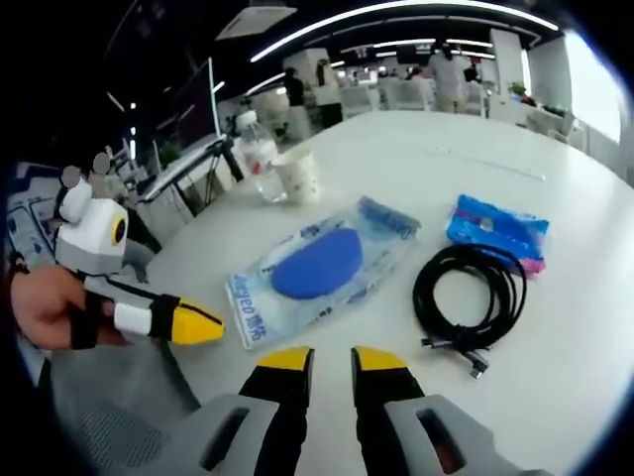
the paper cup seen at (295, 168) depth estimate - 29.3 centimetres
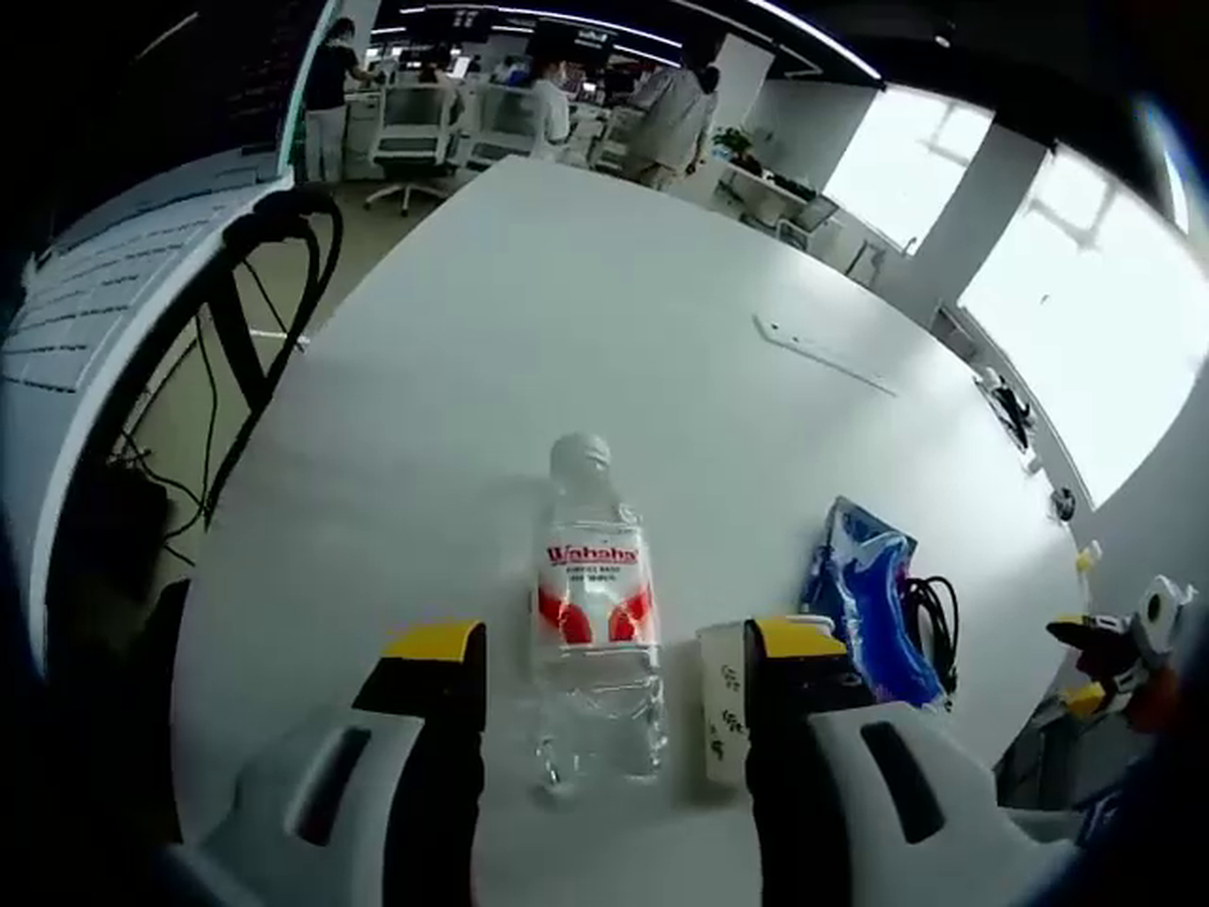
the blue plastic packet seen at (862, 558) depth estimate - 22.4 centimetres
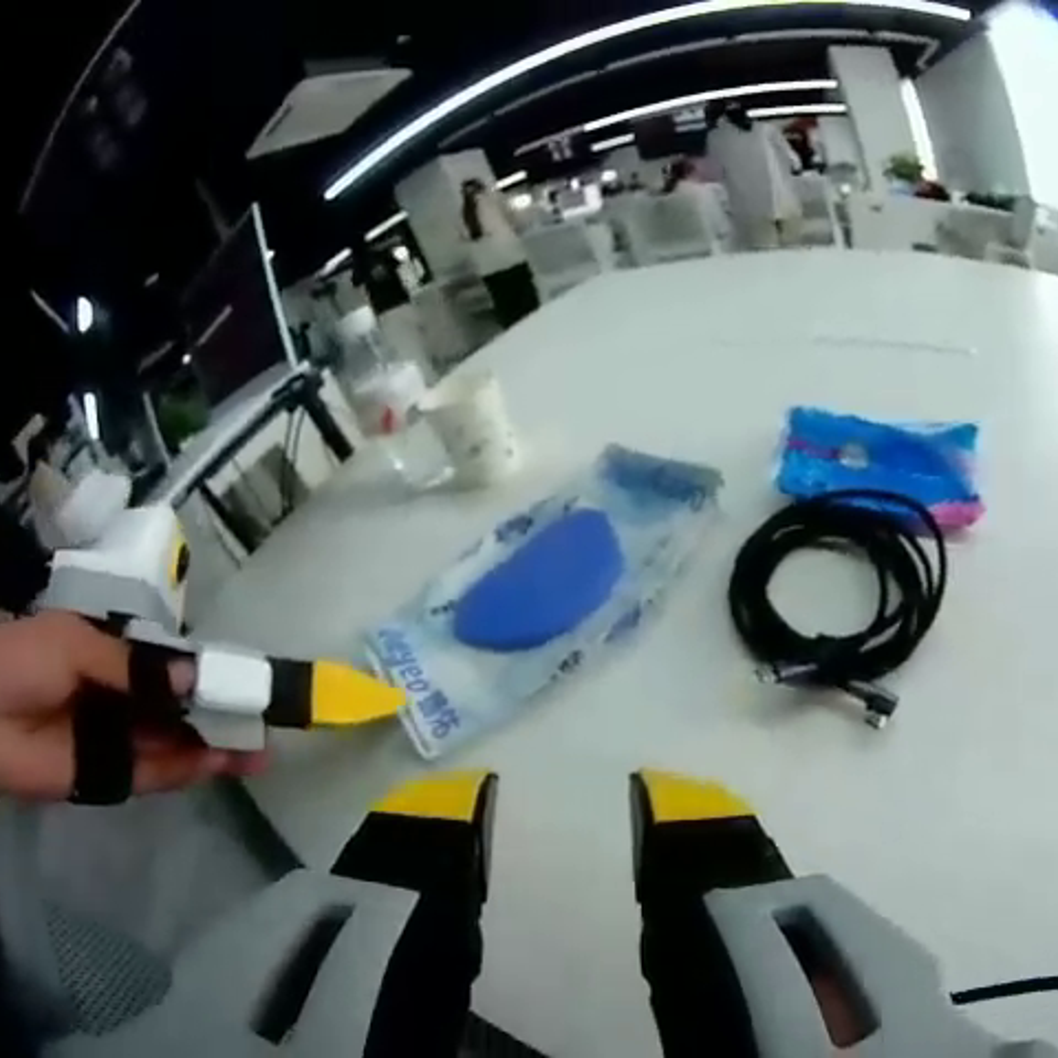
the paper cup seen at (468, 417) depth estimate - 34.1 centimetres
